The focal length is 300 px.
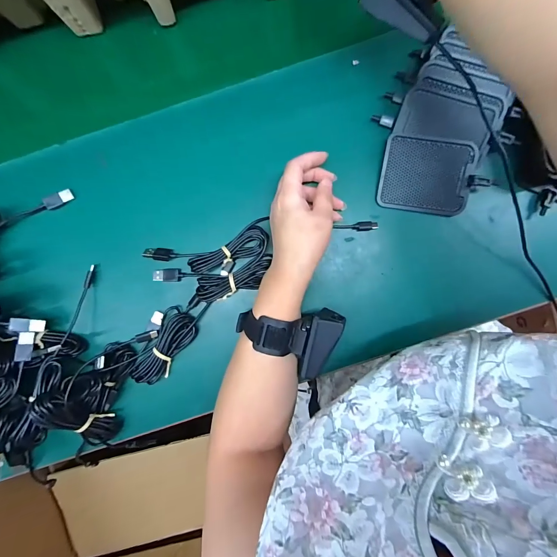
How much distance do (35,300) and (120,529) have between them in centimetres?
86.0

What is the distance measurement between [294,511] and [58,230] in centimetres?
36.8

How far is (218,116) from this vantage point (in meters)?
0.384

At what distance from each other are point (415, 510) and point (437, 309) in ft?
0.761

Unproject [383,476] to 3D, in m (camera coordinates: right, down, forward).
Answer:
(0.071, 0.134, 0.205)

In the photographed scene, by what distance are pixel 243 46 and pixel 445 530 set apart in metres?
0.527

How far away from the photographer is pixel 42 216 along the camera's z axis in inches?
13.61

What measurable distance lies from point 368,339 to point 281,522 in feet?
0.683

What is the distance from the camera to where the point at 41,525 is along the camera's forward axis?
23.65 inches

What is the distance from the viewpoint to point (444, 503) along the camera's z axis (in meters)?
0.164

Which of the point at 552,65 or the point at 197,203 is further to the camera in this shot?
the point at 197,203

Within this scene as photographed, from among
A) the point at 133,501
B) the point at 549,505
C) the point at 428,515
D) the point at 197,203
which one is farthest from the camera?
the point at 133,501

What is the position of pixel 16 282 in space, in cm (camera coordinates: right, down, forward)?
(-30.5, 0.4, 35.2)

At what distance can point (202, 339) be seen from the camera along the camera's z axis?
388mm

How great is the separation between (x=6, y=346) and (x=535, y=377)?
1.507 feet

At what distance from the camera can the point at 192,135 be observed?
15.25 inches

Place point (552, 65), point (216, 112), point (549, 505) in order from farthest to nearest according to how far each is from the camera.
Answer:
point (216, 112) > point (552, 65) > point (549, 505)

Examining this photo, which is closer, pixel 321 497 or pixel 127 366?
pixel 321 497

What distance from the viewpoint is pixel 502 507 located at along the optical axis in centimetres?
14.9

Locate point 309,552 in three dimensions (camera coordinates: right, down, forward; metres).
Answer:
(0.020, 0.173, 0.191)

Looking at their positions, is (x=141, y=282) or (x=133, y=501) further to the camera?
(x=133, y=501)

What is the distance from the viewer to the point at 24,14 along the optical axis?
33.3 cm

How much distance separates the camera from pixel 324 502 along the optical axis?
0.682ft
